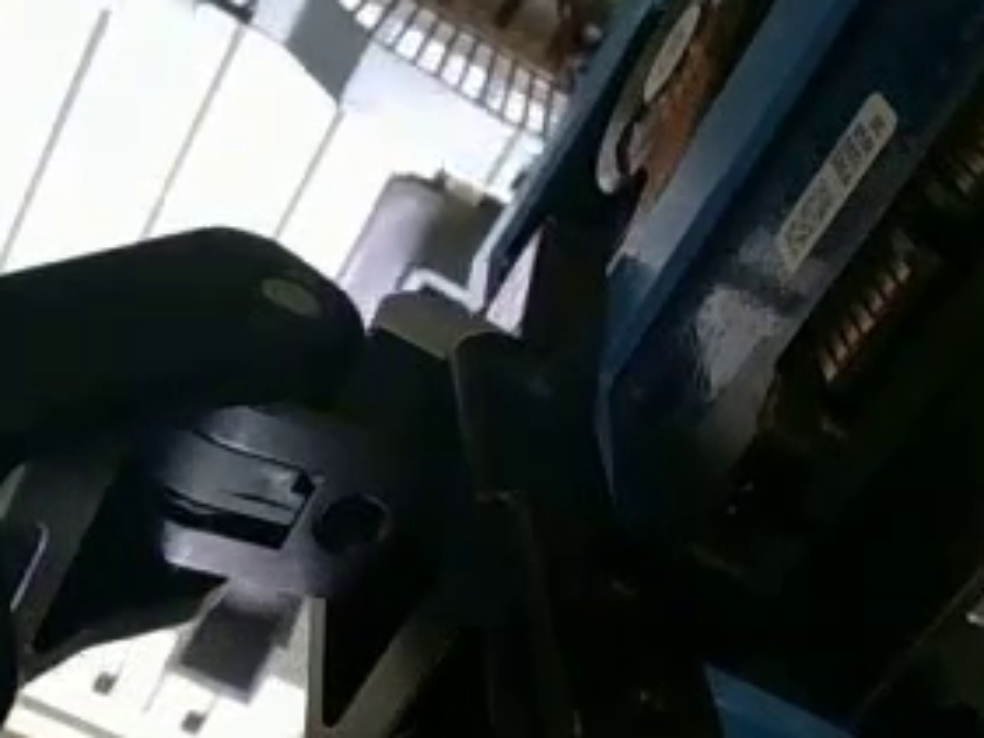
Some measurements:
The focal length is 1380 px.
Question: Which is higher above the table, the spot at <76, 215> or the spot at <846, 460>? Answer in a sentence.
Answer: It's the spot at <846, 460>.

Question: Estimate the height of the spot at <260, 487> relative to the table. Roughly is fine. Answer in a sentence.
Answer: Its height is 37cm.

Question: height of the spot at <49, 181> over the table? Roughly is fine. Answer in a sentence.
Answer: It's 0cm up.

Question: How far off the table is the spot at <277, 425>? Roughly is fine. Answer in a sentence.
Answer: Its height is 37cm.

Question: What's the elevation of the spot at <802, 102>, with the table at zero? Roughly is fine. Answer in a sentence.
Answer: Its height is 34cm.

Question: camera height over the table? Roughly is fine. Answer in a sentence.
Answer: The camera is at 46cm.

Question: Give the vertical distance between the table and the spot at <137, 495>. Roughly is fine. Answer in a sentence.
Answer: It's 38cm up.

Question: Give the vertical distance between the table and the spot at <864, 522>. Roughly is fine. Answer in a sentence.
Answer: Its height is 37cm.

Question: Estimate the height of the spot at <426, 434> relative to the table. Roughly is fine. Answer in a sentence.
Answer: It's 37cm up.

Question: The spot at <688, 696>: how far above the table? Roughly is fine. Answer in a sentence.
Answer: It's 39cm up.

